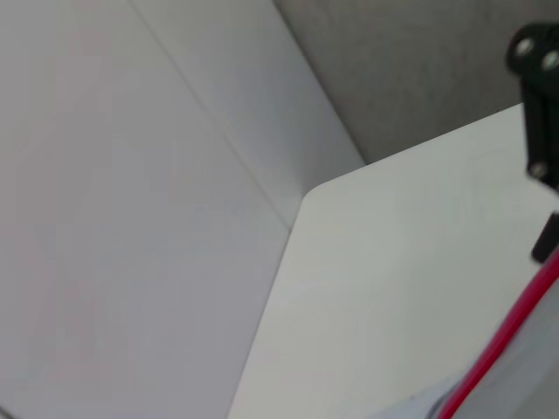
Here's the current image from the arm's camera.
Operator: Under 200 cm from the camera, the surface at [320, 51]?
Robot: Yes
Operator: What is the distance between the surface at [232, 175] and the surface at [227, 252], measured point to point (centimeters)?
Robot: My estimate is 10.6 cm.
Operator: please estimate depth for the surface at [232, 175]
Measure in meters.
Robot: Somewhere near 0.631 m.
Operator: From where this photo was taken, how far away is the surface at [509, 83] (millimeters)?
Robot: The camera is 962 mm from the surface at [509, 83].
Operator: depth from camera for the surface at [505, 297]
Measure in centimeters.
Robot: About 40.9 cm.
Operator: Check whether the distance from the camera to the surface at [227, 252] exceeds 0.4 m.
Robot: Yes
